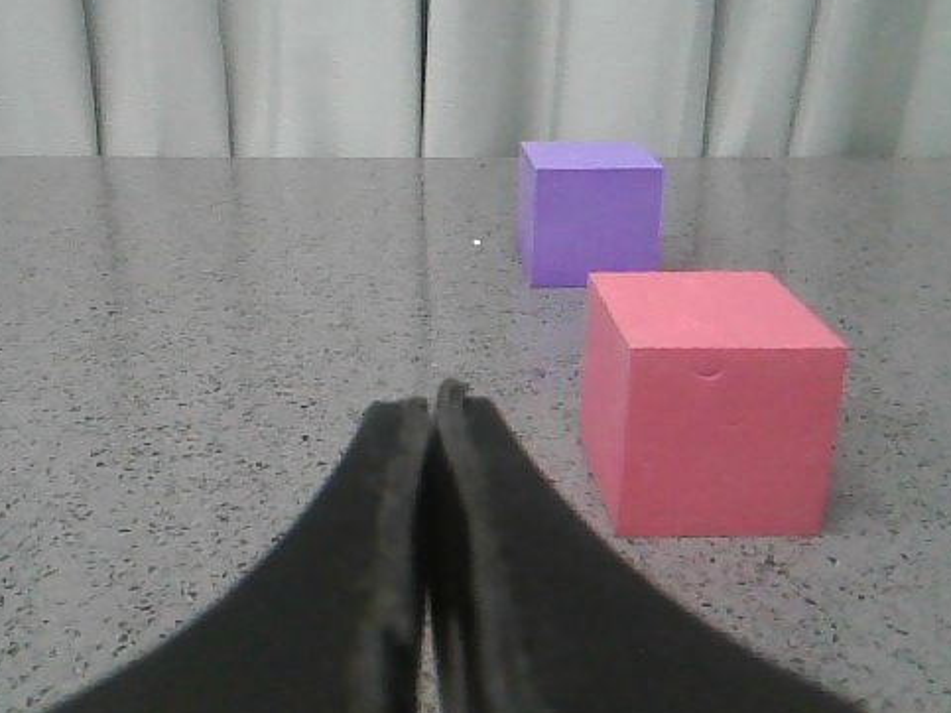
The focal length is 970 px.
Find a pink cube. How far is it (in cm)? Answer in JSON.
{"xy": [713, 373], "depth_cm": 27.1}
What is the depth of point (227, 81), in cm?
69.7
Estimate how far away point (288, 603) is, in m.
0.07
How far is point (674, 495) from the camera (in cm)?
28.3
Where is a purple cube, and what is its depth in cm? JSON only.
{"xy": [591, 195], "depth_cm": 45.9}
